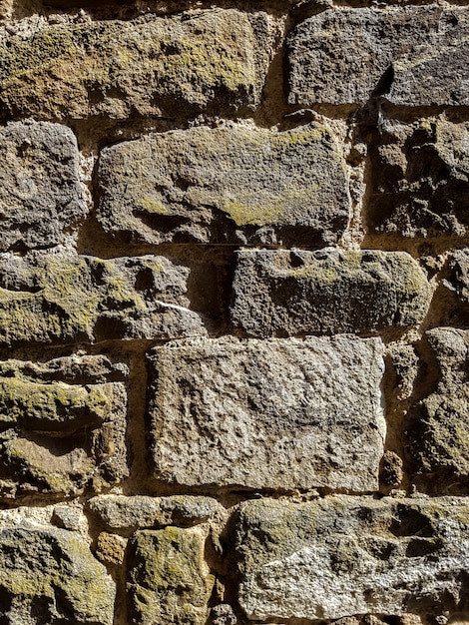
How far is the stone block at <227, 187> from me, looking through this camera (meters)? 1.54
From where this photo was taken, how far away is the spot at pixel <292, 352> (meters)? 1.55
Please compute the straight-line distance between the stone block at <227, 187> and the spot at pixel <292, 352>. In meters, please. 0.25
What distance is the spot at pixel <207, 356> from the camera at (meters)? 1.53
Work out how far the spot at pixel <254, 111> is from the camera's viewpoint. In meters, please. 1.56
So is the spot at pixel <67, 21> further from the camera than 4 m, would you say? nope
